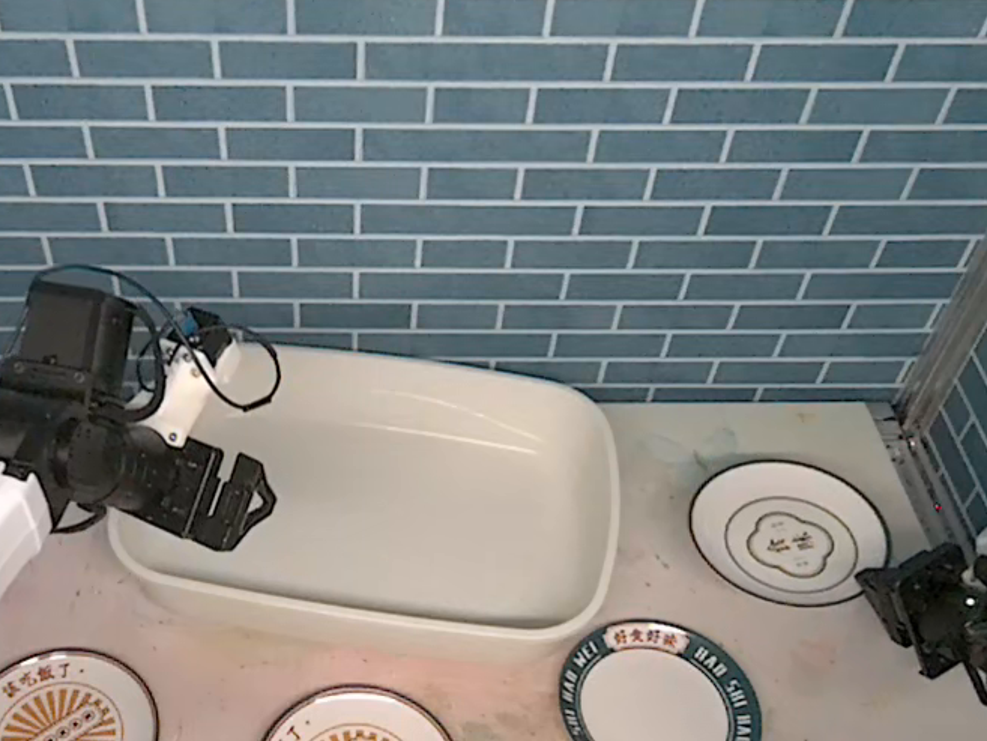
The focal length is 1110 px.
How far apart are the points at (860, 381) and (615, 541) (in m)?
0.453
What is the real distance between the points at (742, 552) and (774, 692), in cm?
13.1
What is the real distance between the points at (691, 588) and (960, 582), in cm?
25.3
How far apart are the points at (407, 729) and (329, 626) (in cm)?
11.7
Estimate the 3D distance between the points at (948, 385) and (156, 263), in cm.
87.2
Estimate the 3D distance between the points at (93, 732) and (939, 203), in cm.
94.0
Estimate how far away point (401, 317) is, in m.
1.181
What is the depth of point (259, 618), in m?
0.978
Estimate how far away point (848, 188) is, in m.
1.058
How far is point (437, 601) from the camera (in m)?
1.067
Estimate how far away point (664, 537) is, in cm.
114.5
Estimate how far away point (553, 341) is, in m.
1.210
